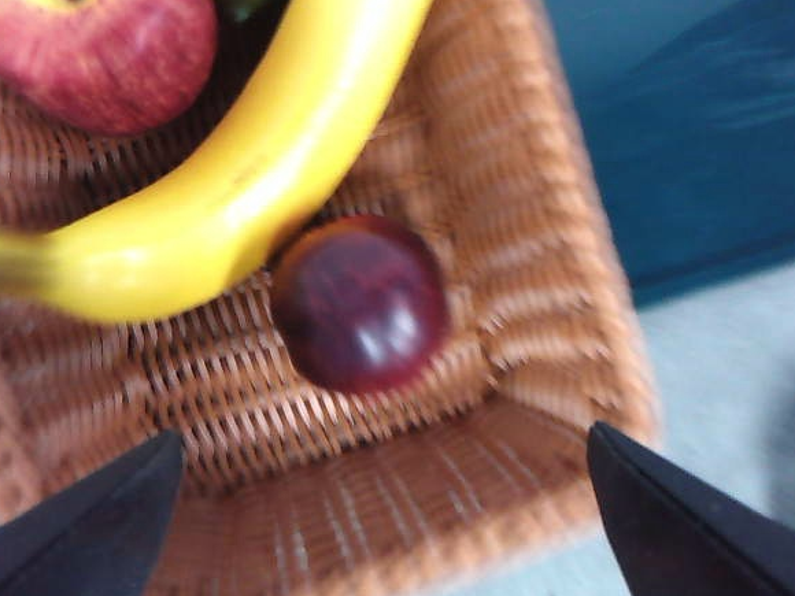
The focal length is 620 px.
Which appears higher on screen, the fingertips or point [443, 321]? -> Point [443, 321] is higher in the camera image.
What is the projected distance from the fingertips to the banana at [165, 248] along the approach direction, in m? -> 0.075 m.
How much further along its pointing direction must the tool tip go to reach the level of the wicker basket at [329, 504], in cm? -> 7.1 cm ahead.
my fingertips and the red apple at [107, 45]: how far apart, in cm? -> That's about 13.9 cm.
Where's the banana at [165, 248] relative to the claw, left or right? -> It's left for the banana at [165, 248].
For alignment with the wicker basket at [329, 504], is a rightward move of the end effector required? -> no
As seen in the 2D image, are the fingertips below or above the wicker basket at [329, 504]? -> In the 2D image, the fingertips are above the wicker basket at [329, 504].
